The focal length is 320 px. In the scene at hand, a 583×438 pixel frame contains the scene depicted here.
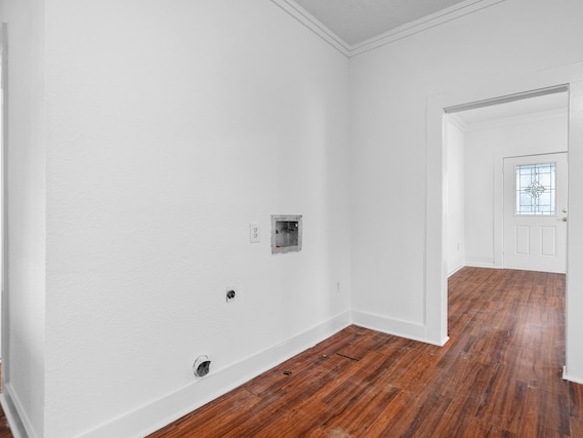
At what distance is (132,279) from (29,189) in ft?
2.10

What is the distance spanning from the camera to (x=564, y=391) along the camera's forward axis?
2.03 meters

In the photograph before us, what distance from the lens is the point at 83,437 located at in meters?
1.39

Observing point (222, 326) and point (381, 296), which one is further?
point (381, 296)

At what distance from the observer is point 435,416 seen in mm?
1785

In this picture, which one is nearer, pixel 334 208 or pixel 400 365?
pixel 400 365

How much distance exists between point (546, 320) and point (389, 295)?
5.64 feet

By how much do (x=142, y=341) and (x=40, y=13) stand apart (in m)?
1.56

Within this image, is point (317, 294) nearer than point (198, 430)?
No

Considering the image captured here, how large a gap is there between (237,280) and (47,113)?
4.40ft

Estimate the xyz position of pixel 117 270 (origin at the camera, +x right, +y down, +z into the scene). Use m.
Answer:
(-0.84, 0.25, 1.50)

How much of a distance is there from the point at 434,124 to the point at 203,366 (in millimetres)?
2575

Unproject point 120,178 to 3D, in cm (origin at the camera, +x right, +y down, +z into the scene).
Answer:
(-83, -19, 152)

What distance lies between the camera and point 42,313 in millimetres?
1314

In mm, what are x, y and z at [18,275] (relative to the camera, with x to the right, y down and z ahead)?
(-1440, 298, 1629)

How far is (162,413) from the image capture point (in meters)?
1.67

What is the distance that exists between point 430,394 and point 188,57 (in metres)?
2.50

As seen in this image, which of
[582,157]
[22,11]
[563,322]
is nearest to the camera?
[22,11]

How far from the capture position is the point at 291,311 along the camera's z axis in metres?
2.55

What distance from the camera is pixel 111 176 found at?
1.48m

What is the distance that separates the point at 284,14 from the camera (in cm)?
247

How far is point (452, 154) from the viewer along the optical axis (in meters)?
5.78

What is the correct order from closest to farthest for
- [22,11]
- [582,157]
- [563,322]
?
[22,11] → [582,157] → [563,322]
